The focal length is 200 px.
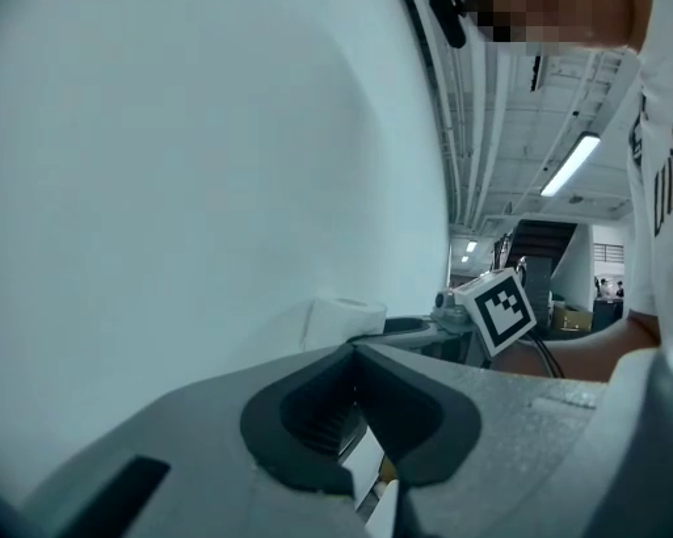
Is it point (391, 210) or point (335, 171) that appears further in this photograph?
point (391, 210)

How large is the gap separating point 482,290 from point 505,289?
0.027 metres

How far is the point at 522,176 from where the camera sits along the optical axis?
1.825 meters

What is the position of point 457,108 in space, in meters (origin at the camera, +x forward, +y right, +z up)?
(1.059, 0.907, 1.221)

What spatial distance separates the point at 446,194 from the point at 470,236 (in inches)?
99.98

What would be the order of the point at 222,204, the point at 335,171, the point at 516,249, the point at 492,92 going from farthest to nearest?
the point at 516,249 → the point at 492,92 → the point at 335,171 → the point at 222,204

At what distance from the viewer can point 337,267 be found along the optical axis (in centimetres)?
30.0

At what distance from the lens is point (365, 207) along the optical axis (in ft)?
1.169

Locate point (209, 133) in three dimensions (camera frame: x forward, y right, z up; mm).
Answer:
(120, -102, 103)

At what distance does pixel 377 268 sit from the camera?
442 millimetres

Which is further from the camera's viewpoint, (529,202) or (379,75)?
(529,202)

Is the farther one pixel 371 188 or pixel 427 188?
pixel 427 188

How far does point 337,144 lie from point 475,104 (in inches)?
57.50

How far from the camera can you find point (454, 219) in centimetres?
310.2

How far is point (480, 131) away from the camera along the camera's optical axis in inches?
43.72

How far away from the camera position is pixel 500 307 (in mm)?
154

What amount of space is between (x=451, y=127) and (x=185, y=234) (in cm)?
177.0

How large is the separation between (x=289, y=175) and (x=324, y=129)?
0.098 metres

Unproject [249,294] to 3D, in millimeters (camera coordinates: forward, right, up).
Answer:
(179, -81, -25)

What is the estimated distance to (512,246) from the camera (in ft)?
10.302

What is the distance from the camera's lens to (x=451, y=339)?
167 mm

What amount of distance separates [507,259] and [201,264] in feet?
16.061

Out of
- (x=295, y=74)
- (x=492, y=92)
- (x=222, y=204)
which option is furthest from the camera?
(x=492, y=92)
